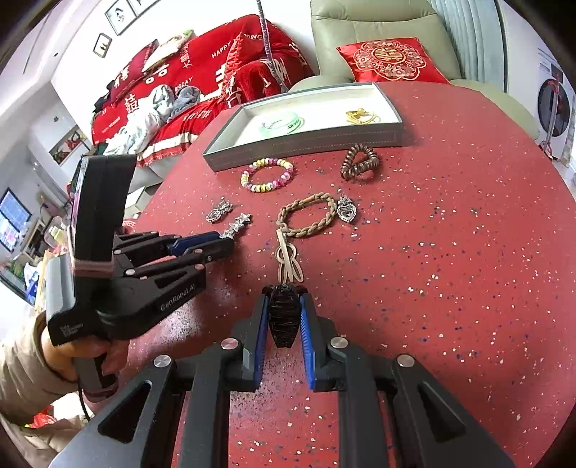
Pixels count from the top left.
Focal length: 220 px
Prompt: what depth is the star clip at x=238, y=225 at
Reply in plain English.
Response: Somewhere near 23.9 centimetres.

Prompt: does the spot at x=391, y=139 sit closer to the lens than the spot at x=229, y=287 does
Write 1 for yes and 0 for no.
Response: 0

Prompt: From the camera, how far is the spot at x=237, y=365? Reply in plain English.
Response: About 6.8 centimetres.

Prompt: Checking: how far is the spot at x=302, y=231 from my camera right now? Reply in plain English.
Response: Roughly 20.2 centimetres from the viewpoint.

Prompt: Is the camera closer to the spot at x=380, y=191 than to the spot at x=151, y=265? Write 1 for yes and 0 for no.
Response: 0

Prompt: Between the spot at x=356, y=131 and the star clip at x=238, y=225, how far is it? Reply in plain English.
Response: Roughly 18.3 centimetres.

